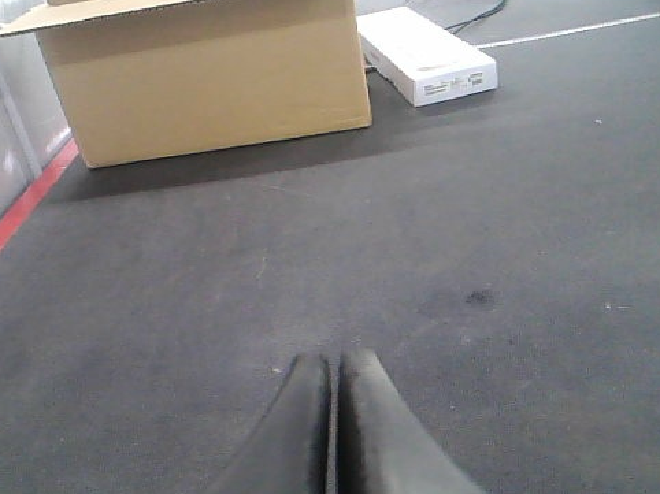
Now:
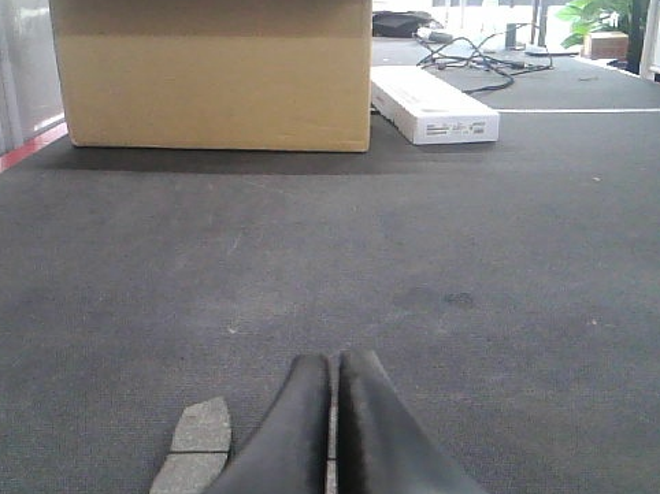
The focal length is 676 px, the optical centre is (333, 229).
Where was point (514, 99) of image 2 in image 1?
[509, 25]
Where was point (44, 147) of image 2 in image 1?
[62, 173]
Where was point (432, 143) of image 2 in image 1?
[433, 102]
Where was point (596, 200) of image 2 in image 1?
[600, 150]
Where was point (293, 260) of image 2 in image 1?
[320, 276]
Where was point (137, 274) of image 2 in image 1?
[180, 317]
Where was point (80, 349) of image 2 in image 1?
[147, 412]
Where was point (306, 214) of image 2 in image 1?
[323, 216]
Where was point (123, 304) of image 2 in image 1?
[175, 354]
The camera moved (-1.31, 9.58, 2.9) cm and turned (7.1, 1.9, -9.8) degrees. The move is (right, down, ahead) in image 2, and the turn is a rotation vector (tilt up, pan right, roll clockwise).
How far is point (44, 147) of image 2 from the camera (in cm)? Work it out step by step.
In image 1: (62, 173)
Lens distortion: small
Without the rotation = (62, 173) rotated by (-7.1, -1.9, 9.8) degrees = (44, 209)
Parallax in y = 209 - 147 = 62 px
Pixels from centre = 209 - 229 = -20 px
Depth = (focal length * move down - pixels from centre * move ahead) / parallax = (676 * 9.58 - (-20) * 2.9) / 62 = (6476.08 - (-58)) / 62 = 6534.08 / 62 = 105.4 cm
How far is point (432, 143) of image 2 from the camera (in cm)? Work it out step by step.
In image 1: (433, 102)
Lens distortion: small
Without the rotation = (433, 102) rotated by (-7.1, -1.9, 9.8) degrees = (422, 204)
Parallax in y = 204 - 143 = 61 px
Pixels from centre = 204 - 229 = -25 px
Depth = (focal length * move down - pixels from centre * move ahead) / parallax = (676 * 9.58 - (-25) * 2.9) / 61 = (6476.08 - (-72.5)) / 61 = 6548.58 / 61 = 107.4 cm
